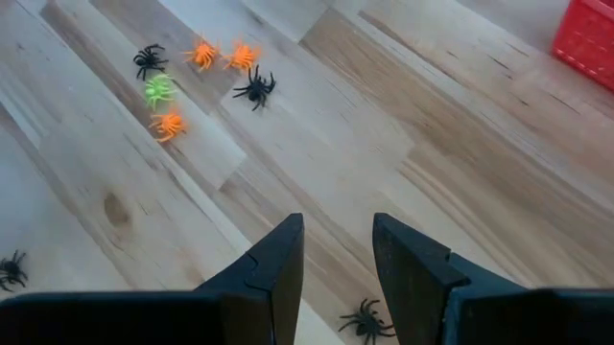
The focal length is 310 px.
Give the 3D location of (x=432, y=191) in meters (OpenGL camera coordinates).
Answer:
(0.076, -0.011, -0.200)

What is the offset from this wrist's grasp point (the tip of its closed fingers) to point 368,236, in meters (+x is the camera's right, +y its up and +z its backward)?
(0.026, -0.022, -0.096)

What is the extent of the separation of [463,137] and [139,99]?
25.8 centimetres

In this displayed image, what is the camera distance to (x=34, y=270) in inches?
10.43

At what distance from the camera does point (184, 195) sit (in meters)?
0.242

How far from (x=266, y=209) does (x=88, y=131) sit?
0.184 m

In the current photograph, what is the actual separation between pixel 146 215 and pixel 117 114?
9.5cm

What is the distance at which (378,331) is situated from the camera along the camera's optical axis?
0.194 m

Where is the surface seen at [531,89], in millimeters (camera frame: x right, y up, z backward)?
(137, 54, -196)

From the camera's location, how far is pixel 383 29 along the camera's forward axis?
0.739ft

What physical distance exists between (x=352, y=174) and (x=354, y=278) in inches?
2.69

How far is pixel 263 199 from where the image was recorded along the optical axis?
0.226 metres

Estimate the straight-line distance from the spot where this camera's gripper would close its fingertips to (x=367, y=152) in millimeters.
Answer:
113

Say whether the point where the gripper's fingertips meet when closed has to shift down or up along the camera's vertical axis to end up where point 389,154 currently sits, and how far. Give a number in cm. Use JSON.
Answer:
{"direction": "up", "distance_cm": 3.2}

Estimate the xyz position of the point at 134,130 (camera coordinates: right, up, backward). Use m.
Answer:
(-0.151, 0.037, -0.263)

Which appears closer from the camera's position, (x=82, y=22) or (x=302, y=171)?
(x=302, y=171)

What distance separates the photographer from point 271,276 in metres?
0.063

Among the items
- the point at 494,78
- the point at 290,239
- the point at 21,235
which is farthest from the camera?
the point at 21,235

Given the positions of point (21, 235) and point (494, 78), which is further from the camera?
point (21, 235)

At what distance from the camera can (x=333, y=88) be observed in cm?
22.7

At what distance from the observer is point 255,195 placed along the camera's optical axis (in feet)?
0.749

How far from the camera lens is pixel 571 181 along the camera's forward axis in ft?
0.600

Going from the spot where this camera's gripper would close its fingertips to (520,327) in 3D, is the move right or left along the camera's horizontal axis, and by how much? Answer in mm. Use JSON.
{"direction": "right", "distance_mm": 17}

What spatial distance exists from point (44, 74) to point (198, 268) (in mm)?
250

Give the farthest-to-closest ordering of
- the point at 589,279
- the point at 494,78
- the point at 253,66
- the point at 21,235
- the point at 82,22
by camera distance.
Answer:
the point at 82,22 > the point at 21,235 > the point at 253,66 > the point at 494,78 > the point at 589,279

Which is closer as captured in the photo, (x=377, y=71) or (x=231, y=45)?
(x=377, y=71)

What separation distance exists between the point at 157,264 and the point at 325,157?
0.153 meters
